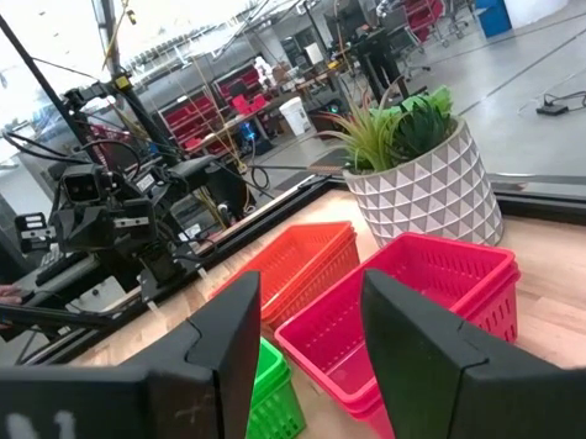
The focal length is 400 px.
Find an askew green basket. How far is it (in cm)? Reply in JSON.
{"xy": [275, 412], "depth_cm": 29.7}
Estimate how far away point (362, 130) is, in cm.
39.4
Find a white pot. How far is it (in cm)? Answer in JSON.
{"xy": [429, 197], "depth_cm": 38.1}
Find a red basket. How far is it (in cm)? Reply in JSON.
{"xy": [462, 273], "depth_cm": 31.9}
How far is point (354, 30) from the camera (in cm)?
370.1
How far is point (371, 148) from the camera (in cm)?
39.6
